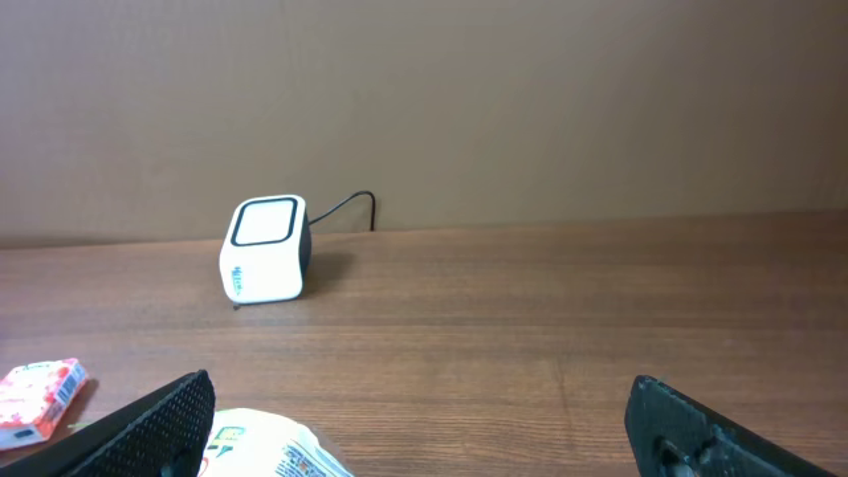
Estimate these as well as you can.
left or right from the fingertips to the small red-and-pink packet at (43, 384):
Left
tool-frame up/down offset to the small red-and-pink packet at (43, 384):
Down by 19 cm
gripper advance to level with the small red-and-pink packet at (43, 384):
20 cm
